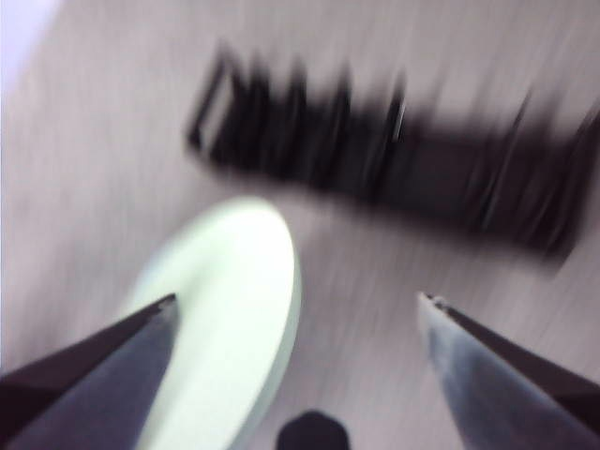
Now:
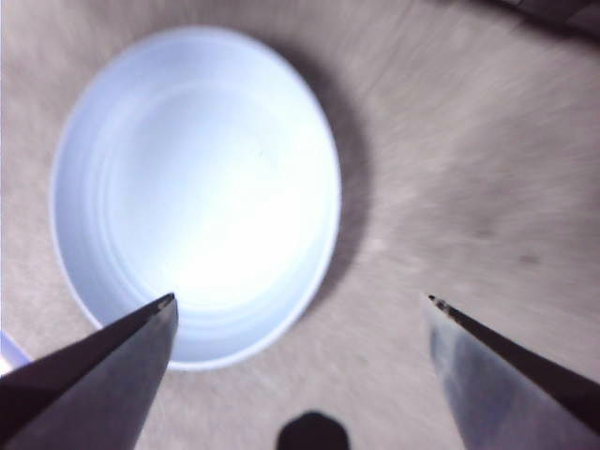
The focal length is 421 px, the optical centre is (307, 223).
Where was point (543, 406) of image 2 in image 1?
on the gripper
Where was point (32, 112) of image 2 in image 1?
[109, 285]
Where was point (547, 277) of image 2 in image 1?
[385, 324]
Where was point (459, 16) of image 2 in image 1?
[327, 210]
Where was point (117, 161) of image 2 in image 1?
hidden
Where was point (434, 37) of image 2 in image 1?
[318, 220]
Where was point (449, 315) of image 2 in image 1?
on the gripper
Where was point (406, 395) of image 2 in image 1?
[331, 405]
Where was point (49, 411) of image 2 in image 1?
on the gripper
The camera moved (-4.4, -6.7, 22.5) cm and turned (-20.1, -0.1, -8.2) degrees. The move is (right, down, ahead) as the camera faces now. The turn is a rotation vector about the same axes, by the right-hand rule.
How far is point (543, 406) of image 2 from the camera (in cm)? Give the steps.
Same point in image 1: it moves with the camera, so can't triangulate
Estimated depth ≈ 8.1 cm
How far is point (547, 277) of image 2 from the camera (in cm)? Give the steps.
Same point in image 1: (385, 324)
Lens distortion: small
With the camera's turn undone = (385, 324) rotated by (20.1, 0.1, 8.2) degrees = (379, 185)
Parallax in x = 379 − 547 = -168 px
Pixels from centre = 379 − 307 = 72 px
Depth = (focal length × move right − pixels from centre × move ahead) / parallax = (421 × (-4.4) − 72 × 22.5) / (-168) = (-1852.4 − 1620) / (-168) = -3472.4 / (-168) = 20.7 cm
